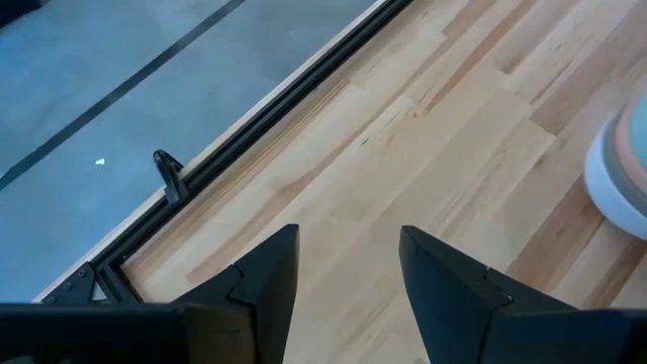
Point <577, 259> — depth (inches)? A rough figure will do. around 13 inches
Which of point <330, 106> and point <591, 264> is at the greater distance from the camera? point <330, 106>
Estimate the distance between the camera and point <209, 221>. In inches, please. A rough figure will do. around 16 inches
